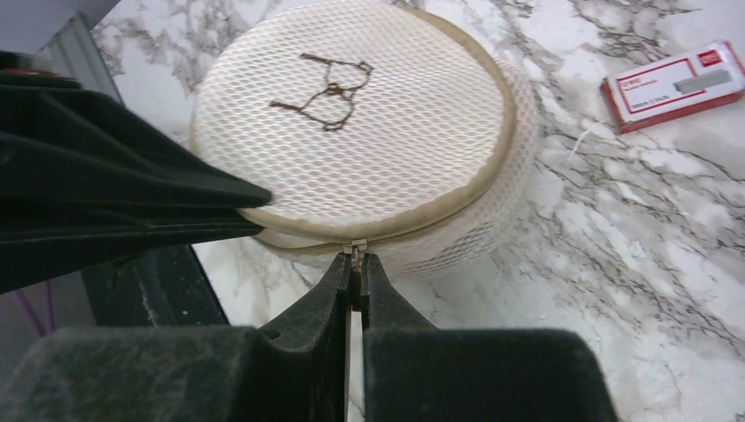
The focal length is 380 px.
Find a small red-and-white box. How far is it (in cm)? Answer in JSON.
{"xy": [691, 83], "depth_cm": 23.6}
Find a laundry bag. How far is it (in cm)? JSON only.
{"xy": [363, 112], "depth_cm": 17.4}
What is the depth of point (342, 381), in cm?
7.6
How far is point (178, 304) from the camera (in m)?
0.35
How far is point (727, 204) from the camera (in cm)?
22.7
